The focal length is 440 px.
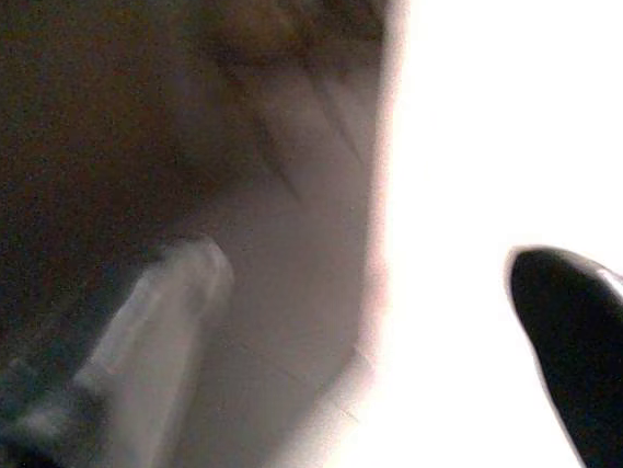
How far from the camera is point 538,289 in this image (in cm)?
8.9

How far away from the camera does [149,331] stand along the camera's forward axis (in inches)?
2.60

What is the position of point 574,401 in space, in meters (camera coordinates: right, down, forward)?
(0.046, 0.030, 0.077)

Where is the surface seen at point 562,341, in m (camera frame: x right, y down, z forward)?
(0.046, 0.020, 0.081)

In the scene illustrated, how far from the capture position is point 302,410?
751 mm

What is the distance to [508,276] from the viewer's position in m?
0.103

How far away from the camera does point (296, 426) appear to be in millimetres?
749

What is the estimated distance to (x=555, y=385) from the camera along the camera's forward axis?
84mm

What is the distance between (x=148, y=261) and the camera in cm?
7.8

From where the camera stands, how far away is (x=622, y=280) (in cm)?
7.8

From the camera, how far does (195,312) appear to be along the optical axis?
0.085 metres
